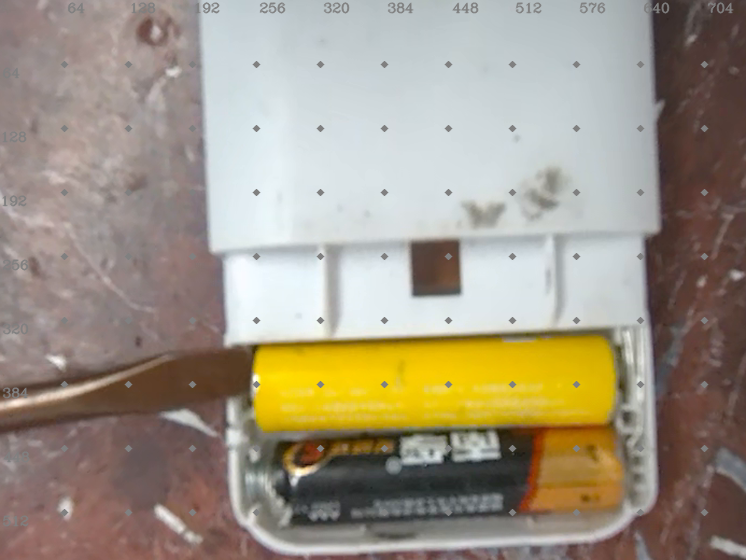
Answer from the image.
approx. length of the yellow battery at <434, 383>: 4.2 cm
